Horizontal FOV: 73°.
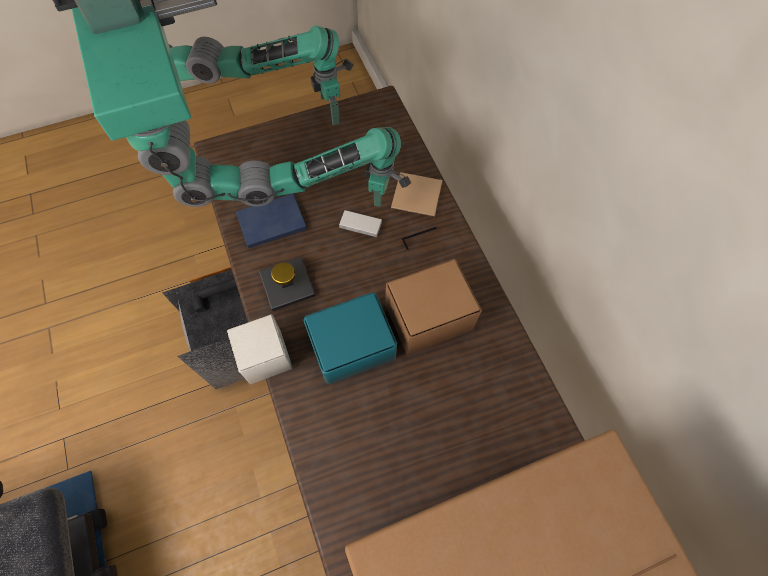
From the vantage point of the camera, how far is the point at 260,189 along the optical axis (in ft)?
4.701

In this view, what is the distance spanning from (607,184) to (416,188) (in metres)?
0.637

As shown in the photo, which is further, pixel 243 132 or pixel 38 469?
pixel 38 469

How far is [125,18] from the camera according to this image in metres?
1.172

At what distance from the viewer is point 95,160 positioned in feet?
9.009

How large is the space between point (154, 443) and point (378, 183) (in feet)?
4.853

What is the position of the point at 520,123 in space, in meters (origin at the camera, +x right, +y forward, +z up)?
(0.440, 1.682, 0.530)

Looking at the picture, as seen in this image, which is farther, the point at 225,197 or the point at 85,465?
the point at 85,465

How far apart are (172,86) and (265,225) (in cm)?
63.4

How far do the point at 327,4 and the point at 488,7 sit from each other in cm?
153.0

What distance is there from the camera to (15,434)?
7.080ft

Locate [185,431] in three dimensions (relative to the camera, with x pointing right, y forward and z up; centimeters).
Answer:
(-82.5, 216.9, -59.7)

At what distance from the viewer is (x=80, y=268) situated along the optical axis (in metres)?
2.481

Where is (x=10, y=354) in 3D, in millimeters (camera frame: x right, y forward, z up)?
(-1647, 2301, -293)

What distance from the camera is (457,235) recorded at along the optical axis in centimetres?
172.0

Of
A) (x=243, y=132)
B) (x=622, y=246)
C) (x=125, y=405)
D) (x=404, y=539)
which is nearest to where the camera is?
(x=404, y=539)

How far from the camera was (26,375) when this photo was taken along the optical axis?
2262 mm

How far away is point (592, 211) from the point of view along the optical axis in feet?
4.829

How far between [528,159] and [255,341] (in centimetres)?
104.1

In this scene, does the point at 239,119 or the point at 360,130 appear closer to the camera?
the point at 360,130

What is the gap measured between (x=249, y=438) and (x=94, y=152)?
1769mm

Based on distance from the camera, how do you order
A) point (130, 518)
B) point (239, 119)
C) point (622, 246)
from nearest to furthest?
1. point (622, 246)
2. point (130, 518)
3. point (239, 119)

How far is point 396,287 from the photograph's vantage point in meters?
1.465
